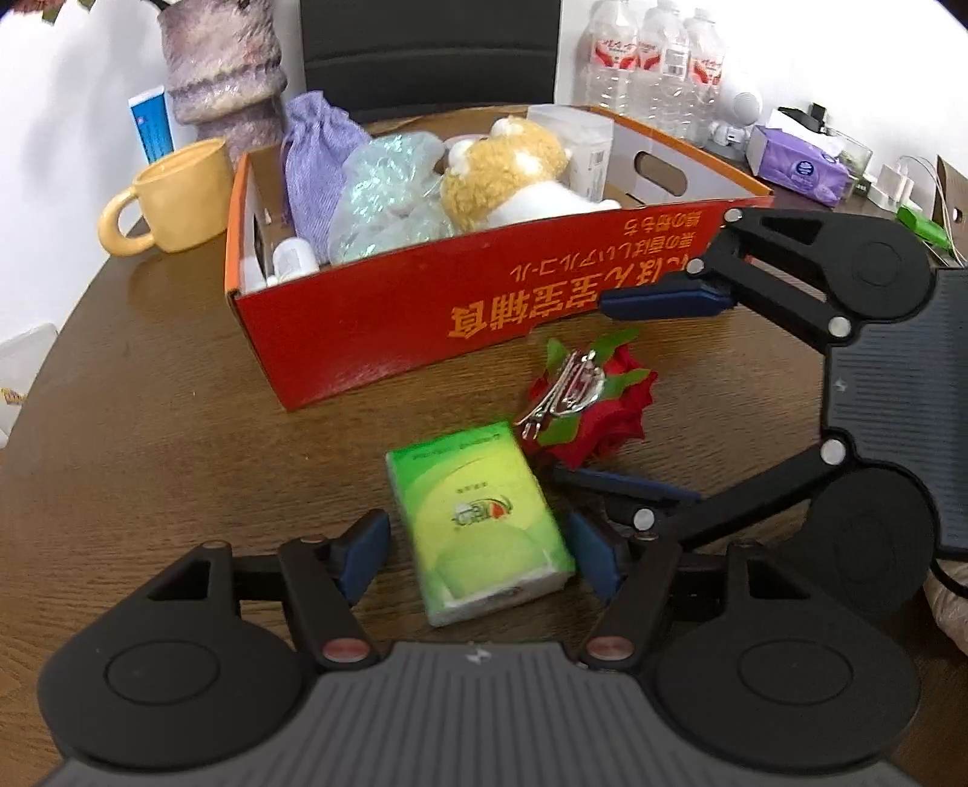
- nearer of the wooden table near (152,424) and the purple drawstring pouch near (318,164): The wooden table.
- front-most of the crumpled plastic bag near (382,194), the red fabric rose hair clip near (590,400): The red fabric rose hair clip.
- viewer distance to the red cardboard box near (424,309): 193 mm.
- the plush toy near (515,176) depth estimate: 229 mm.
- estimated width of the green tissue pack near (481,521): 48 mm.
